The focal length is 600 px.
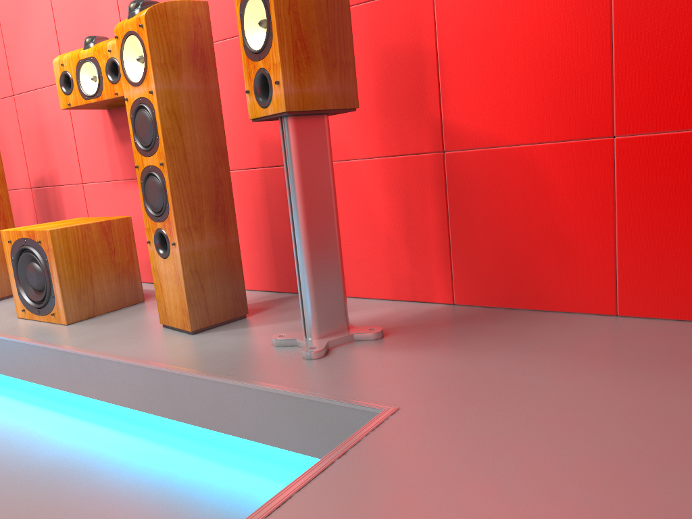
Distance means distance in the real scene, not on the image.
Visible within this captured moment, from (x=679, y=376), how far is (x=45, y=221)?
3152mm

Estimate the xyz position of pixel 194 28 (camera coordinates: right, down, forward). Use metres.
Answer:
(-0.47, -0.72, 1.87)

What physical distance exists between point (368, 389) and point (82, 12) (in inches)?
93.5

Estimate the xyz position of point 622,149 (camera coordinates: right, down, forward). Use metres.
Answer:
(0.74, -0.30, 1.60)

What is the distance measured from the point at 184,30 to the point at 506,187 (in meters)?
1.10

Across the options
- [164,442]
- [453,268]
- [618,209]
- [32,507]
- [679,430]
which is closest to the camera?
[679,430]

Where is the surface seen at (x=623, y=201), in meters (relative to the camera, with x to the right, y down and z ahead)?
(0.75, -0.16, 1.63)

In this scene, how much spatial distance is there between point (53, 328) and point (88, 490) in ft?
2.81

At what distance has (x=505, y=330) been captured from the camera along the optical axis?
168 centimetres

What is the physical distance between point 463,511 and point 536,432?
28 centimetres

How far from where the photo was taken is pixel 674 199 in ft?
5.12

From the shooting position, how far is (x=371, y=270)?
84.4 inches

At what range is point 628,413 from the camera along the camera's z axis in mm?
1124

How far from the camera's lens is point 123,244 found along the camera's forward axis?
2407 millimetres

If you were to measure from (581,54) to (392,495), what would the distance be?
1.28 m

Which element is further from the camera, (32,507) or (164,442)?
(164,442)

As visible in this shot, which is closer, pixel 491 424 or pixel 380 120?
pixel 491 424

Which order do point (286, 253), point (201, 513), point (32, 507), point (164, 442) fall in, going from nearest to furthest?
point (201, 513)
point (32, 507)
point (164, 442)
point (286, 253)

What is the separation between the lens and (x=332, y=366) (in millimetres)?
1522

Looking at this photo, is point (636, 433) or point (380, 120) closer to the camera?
point (636, 433)

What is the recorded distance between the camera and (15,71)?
10.4 ft

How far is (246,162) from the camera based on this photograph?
2376 millimetres

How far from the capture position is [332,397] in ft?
4.34
